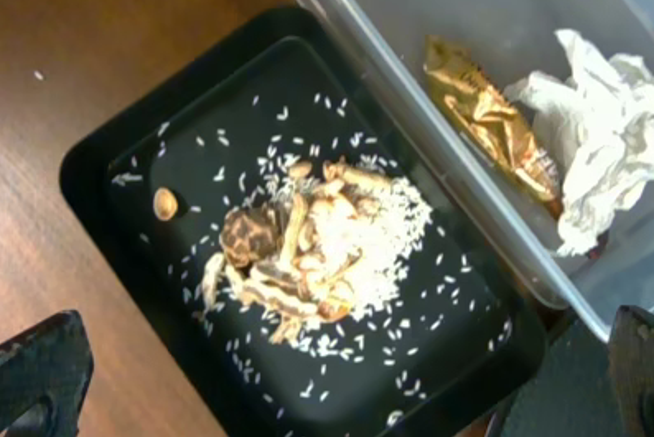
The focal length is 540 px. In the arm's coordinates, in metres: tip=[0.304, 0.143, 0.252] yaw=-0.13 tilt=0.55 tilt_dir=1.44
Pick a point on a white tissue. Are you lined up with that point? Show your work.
White tissue: pixel (607, 124)
Going straight down, the gripper lands at: (352, 238)
Offset right in the image ≈ 0.149 m
Offset up in the image ≈ 0.070 m
Image right, in the arm's axes = (cos(yaw), sin(yaw)) = (cos(-0.13), sin(-0.13)) = (0.992, -0.130)
Image up, in the arm's axes = (-sin(yaw), cos(yaw)) = (0.130, 0.992)
Move = offset right × image right + offset up × image up = 0.149 × (0.992, -0.130) + 0.070 × (0.130, 0.992) = (0.157, 0.050) m
Goal = tip + move = (0.304, 0.143) + (0.157, 0.050) = (0.461, 0.193) m
Length of the move = √(0.157² + 0.050²) = 0.165 m
Lined up (within 0.02 m)? 0.165 ≥ 0.02, so no
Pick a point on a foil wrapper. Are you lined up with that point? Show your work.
Foil wrapper: pixel (468, 98)
Going straight down, the gripper lands at: (352, 238)
Offset right in the image ≈ 0.072 m
Offset up in the image ≈ 0.088 m
Image right, in the arm's axes = (cos(yaw), sin(yaw)) = (cos(-0.13), sin(-0.13)) = (0.992, -0.130)
Image up, in the arm's axes = (-sin(yaw), cos(yaw)) = (0.130, 0.992)
Move = offset right × image right + offset up × image up = 0.072 × (0.992, -0.130) + 0.088 × (0.130, 0.992) = (0.083, 0.078) m
Goal = tip + move = (0.304, 0.143) + (0.083, 0.078) = (0.387, 0.221) m
Length of the move = √(0.083² + 0.078²) = 0.114 m
Lined up (within 0.02 m)? 0.114 ≥ 0.02, so no
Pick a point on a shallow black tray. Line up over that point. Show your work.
Shallow black tray: pixel (274, 66)
Going straight down, the gripper lands at: (352, 238)
Offset right in the image ≈ -0.053 m
Offset up in the image ≈ 0.113 m
Image right, in the arm's axes = (cos(yaw), sin(yaw)) = (cos(-0.13), sin(-0.13)) = (0.992, -0.130)
Image up, in the arm's axes = (-sin(yaw), cos(yaw)) = (0.130, 0.992)
Move = offset right × image right + offset up × image up = -0.053 × (0.992, -0.130) + 0.113 × (0.130, 0.992) = (-0.038, 0.119) m
Goal = tip + move = (0.304, 0.143) + (-0.038, 0.119) = (0.266, 0.262) m
Length of the move = √((-0.038)² + 0.119²) = 0.125 m
Lined up before the move (within 0.02 m)? 0.125 ≥ 0.02, so no
